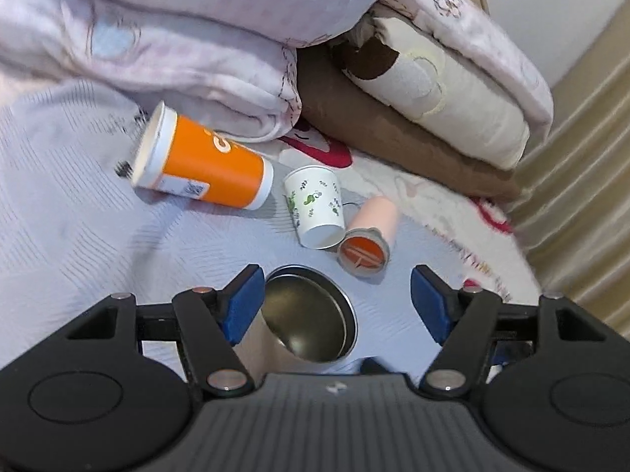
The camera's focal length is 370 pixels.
If a spotlight sweeping sideways lit the small white leaf-print cup near (314, 202) first and then the orange-and-white cup near (181, 157), which way was it moving, right or left?
left
If a robot sorting these two by position mixed up its rule and ordered them left-to-right instead of right-to-left, which comes first, the orange-and-white cup near (181, 157) or the small white leaf-print cup near (314, 202)?
the orange-and-white cup
